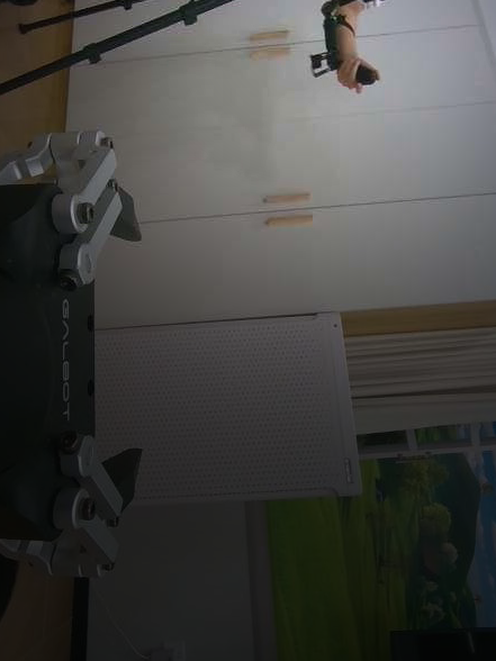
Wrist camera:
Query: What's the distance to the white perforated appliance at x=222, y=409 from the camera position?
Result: Approximately 135 cm
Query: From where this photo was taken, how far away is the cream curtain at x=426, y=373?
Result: Approximately 172 cm
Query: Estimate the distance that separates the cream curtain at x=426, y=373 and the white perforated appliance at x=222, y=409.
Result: Approximately 85 cm
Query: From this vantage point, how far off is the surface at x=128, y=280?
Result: Approximately 152 cm
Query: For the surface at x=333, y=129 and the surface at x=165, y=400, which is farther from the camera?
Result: The surface at x=333, y=129
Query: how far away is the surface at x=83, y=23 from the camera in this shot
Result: Approximately 186 cm
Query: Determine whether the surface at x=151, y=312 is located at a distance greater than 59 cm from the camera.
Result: Yes
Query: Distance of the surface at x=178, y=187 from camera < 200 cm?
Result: Yes
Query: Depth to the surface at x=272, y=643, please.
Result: Approximately 163 cm
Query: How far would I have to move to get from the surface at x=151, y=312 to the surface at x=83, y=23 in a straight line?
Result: Approximately 139 cm
